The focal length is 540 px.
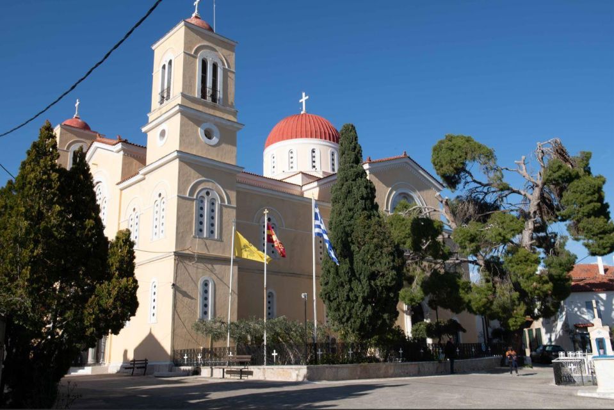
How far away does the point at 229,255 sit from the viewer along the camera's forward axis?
23.3 m

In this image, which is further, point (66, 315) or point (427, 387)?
point (427, 387)

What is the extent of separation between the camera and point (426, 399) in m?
11.3

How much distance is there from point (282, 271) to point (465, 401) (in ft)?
53.6

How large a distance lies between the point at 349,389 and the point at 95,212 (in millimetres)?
7489

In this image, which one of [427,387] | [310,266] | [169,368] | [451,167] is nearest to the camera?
[427,387]

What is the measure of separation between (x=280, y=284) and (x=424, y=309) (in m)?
9.31

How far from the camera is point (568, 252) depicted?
22.0 m

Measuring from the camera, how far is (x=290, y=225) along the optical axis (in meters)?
27.7

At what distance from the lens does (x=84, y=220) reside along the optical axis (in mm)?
10922

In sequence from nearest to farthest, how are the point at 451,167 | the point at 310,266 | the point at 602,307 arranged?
the point at 451,167, the point at 310,266, the point at 602,307

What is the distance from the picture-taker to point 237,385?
587 inches

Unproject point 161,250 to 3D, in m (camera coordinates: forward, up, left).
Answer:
(22.42, -1.87, 6.06)

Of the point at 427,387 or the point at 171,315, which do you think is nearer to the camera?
the point at 427,387

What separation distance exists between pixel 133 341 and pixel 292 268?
8.34 metres

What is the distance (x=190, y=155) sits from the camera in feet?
74.9

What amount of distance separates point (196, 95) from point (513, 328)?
1660cm

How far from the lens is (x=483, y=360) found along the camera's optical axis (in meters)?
24.3

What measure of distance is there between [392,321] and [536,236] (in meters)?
8.33

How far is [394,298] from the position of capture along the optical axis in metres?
20.2

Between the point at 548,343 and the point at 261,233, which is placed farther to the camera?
the point at 548,343

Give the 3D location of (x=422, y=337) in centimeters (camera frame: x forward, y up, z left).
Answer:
(2741, -671, -585)

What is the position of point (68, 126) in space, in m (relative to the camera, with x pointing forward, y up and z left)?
(31.02, 4.51, 13.72)
